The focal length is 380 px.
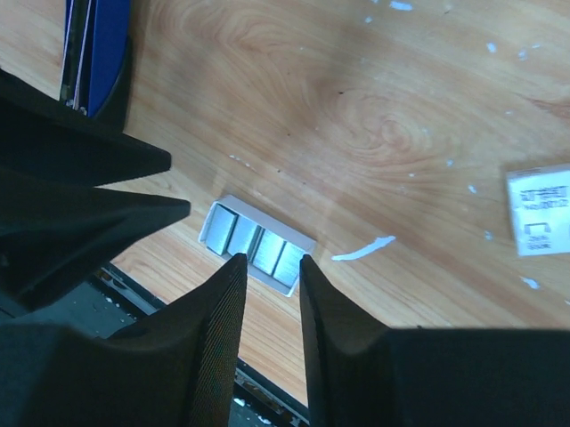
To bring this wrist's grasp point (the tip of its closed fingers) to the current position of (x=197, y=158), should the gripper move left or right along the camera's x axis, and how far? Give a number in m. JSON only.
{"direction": "left", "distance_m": 0.044}

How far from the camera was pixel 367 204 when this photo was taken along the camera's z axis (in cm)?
17.9

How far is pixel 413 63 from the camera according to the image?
0.503 ft

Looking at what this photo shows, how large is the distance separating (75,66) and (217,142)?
0.080 metres

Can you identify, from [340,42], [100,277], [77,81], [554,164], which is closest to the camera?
[554,164]

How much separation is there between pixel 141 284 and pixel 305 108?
0.168 meters

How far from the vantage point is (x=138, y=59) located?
8.27 inches

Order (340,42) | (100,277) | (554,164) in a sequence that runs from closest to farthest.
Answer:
(554,164), (340,42), (100,277)

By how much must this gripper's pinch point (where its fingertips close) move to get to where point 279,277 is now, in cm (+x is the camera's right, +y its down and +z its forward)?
(0.2, 1.5, 5.3)

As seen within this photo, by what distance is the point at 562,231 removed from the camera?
133 millimetres

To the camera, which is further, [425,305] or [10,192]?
[425,305]

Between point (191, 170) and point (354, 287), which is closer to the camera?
point (354, 287)

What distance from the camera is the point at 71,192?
128 millimetres

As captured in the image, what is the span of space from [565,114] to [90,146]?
183 mm

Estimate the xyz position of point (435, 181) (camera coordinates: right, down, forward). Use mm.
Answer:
(65, -14, 163)

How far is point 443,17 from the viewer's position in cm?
14.5

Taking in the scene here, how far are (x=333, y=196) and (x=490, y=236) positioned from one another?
70 mm

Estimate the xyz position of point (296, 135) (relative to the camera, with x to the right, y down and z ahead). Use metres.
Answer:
(0.005, -0.037, 0.184)

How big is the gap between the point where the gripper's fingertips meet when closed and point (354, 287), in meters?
0.063

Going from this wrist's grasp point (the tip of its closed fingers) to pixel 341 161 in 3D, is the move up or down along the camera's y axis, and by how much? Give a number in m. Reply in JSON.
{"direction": "up", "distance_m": 0.043}

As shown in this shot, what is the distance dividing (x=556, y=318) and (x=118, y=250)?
0.191 meters

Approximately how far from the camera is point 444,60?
14.9cm

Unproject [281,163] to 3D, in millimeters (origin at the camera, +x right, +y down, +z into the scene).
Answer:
(-1, -25, 191)

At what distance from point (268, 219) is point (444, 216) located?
0.086m

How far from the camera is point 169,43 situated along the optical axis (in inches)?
7.82

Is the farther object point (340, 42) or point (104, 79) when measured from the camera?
point (104, 79)

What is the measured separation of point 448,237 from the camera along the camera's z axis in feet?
0.549
